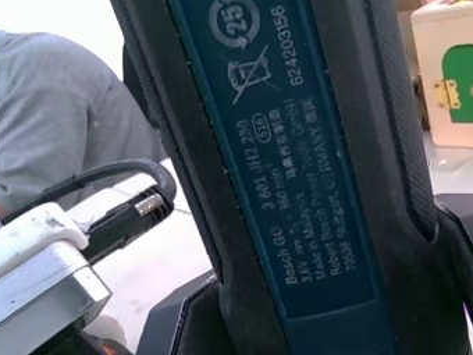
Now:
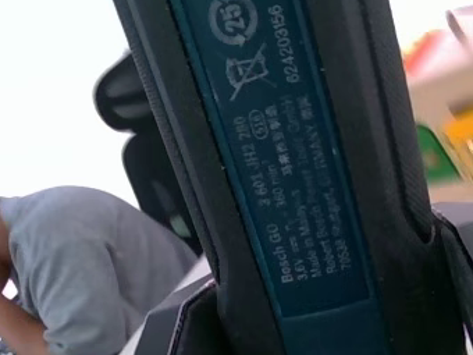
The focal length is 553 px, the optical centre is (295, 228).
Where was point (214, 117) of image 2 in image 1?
on the gripper
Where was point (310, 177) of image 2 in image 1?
moved
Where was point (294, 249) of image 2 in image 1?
moved
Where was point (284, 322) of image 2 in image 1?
on the gripper
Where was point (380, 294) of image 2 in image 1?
on the gripper
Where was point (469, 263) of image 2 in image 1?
on the gripper
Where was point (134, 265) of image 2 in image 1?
[106, 139]
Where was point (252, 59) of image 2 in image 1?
moved
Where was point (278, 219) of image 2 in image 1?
moved
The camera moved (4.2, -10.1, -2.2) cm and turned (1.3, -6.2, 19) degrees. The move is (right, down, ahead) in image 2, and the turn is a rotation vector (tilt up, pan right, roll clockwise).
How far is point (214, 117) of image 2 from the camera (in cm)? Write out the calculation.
Same point in image 1: it moves with the camera, so can't triangulate
Depth by eye ≈ 6.3 cm
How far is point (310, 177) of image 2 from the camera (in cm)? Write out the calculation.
Same point in image 1: it moved, so can't triangulate
Depth by eye ≈ 6.5 cm
